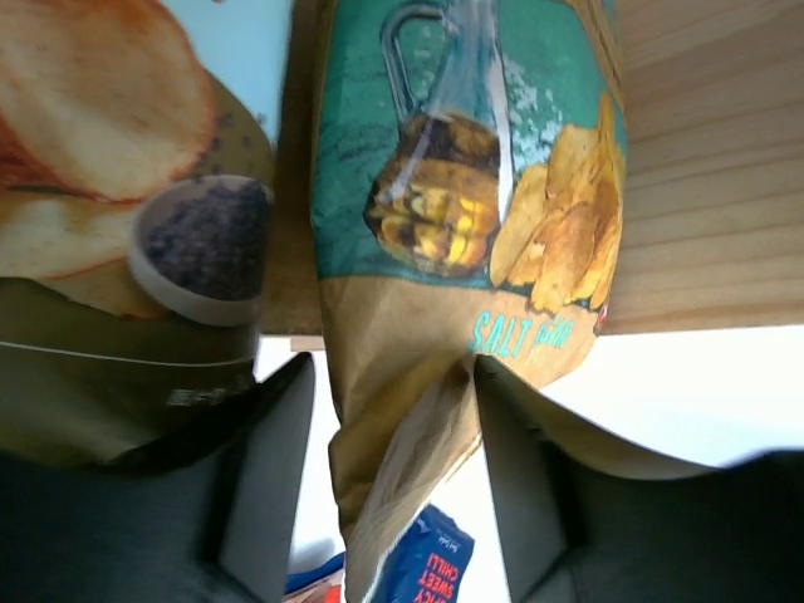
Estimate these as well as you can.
Q1. please estimate depth for the bag @ column 470, row 147
I need it in centimetres. Answer in JSON.
A1. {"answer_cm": 11.8}

Q2. Is the bag @ column 470, row 147 on the left or right of the gripper as seen in the photo? Answer in JSON.
A2. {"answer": "right"}

